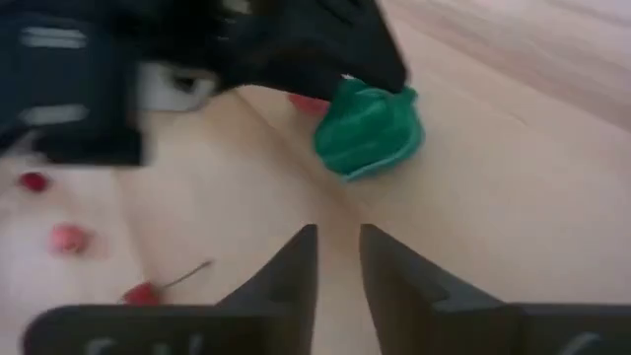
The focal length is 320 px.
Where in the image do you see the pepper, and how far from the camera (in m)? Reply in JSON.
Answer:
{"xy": [370, 128], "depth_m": 0.157}

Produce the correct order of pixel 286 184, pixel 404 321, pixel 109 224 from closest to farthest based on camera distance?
pixel 404 321, pixel 286 184, pixel 109 224

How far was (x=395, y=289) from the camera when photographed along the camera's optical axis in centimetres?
7.4

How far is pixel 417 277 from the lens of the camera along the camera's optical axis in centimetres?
6.8

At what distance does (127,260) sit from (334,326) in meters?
0.172

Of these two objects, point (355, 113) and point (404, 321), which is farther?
point (355, 113)

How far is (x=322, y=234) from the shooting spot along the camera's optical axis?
17.9 cm

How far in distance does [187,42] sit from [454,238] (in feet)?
0.480

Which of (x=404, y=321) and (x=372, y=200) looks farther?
(x=372, y=200)

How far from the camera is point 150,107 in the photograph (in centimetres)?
27.9

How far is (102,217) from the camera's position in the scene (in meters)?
0.277

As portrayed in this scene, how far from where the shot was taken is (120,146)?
10.2 centimetres

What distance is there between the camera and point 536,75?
0.165m

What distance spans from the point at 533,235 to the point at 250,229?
5.90 inches

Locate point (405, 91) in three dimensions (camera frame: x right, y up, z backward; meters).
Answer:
(0.046, 0.043, -0.158)

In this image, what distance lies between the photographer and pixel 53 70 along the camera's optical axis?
9.0 cm

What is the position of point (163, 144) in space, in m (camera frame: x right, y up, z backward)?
(-0.132, 0.031, -0.281)

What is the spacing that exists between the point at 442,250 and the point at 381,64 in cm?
9.0
